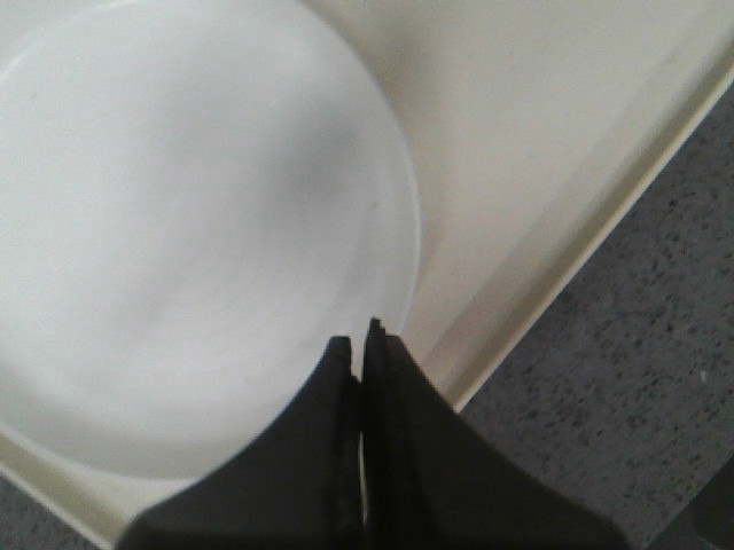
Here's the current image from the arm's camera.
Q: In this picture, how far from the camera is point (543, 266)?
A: ~19.2 centimeters
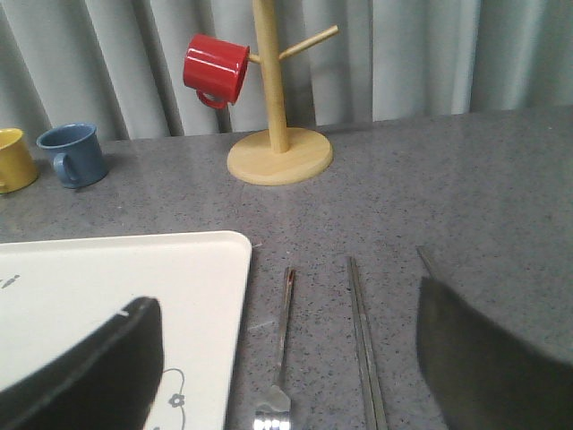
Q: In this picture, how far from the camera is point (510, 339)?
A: ~8.6 centimeters
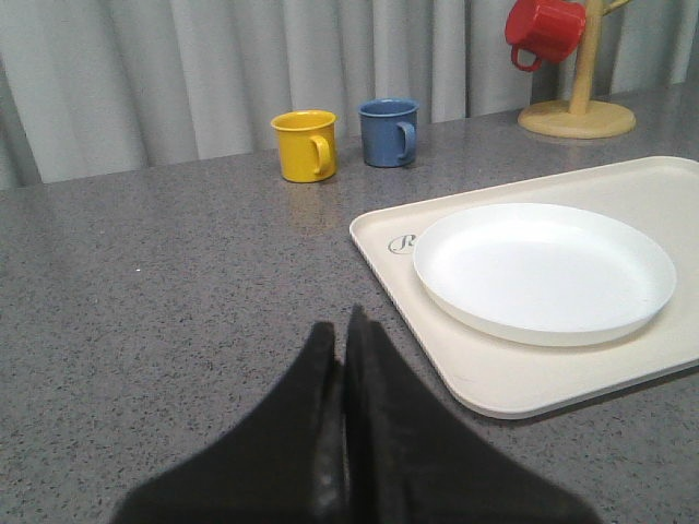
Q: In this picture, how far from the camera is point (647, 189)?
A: ~54.3 centimeters
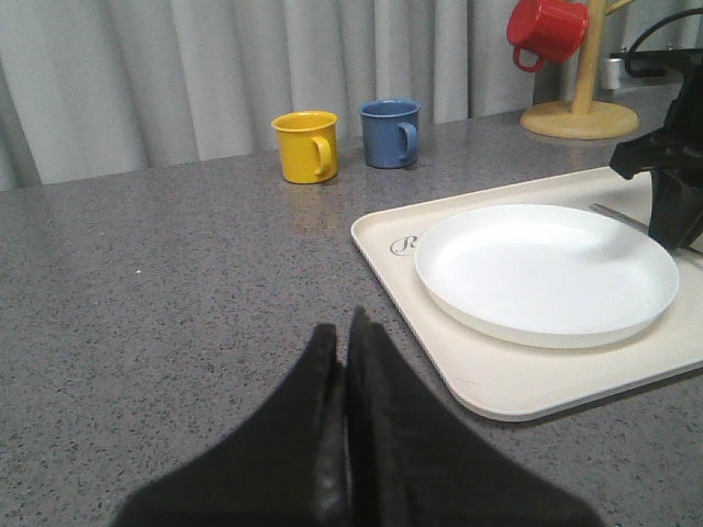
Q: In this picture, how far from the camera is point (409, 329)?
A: ~37.7 centimeters
